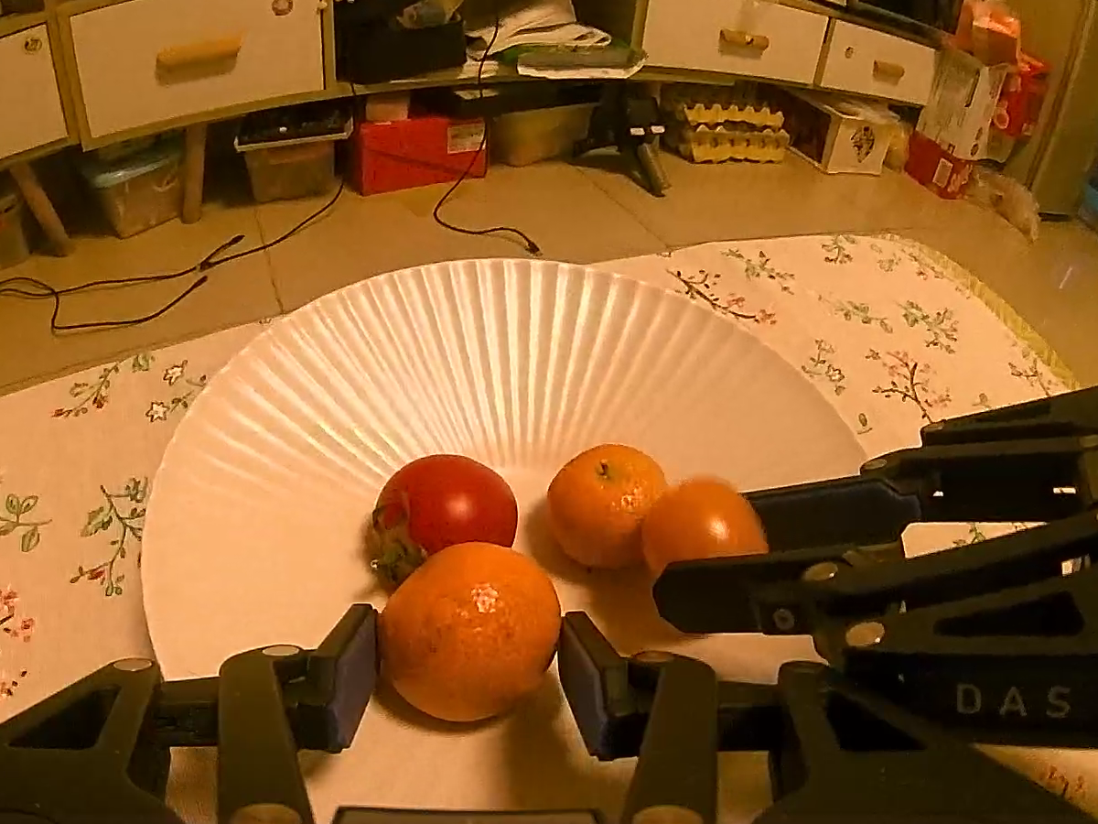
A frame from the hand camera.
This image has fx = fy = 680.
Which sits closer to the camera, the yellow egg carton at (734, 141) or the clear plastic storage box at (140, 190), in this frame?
clear plastic storage box

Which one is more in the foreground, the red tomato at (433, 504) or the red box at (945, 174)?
red tomato

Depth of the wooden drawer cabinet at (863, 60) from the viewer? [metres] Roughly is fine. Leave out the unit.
1.14

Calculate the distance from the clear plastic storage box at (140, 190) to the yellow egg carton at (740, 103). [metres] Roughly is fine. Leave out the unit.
1.17

